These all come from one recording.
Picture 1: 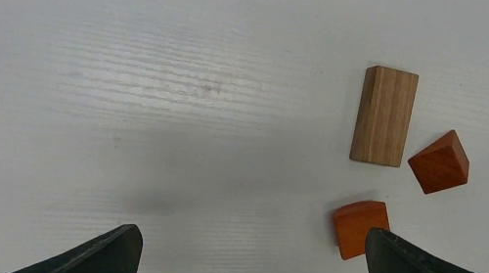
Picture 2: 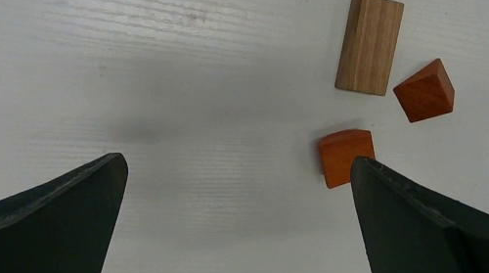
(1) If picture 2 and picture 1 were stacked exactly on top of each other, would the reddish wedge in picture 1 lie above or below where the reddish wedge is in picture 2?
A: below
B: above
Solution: A
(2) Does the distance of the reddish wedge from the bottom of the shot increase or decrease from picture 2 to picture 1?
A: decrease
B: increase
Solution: A
